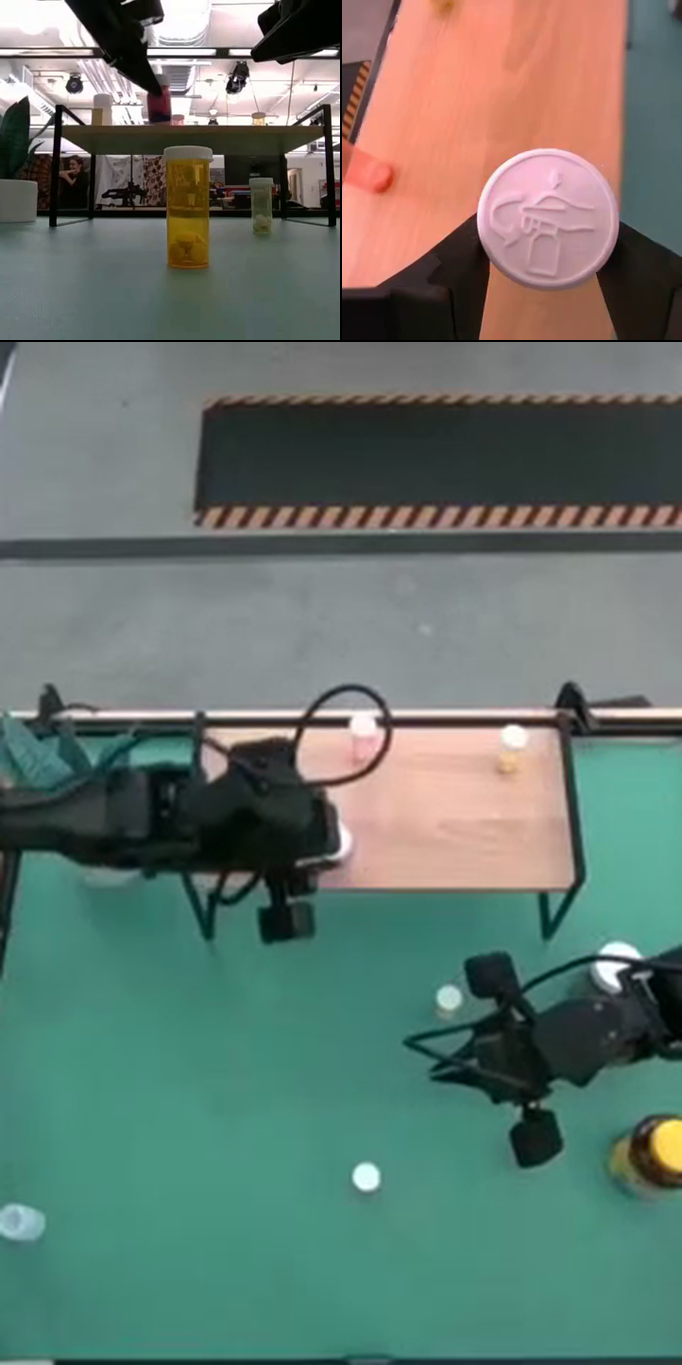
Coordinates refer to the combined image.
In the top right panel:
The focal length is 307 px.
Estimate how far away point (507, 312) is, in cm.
15.9
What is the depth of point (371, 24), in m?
2.010
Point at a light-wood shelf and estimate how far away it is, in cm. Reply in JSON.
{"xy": [492, 85], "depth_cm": 21.1}
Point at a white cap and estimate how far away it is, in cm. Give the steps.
Position in the image: (548, 229)
Endpoints: (477, 219), (618, 219)
Span in the image = 618 - 477 = 141 px
Actual span: about 3.8 cm
Distance from the camera = focal length * actual span / span in the image = 307 * 3.8 / 141 = 8.3 cm
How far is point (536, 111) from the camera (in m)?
0.192
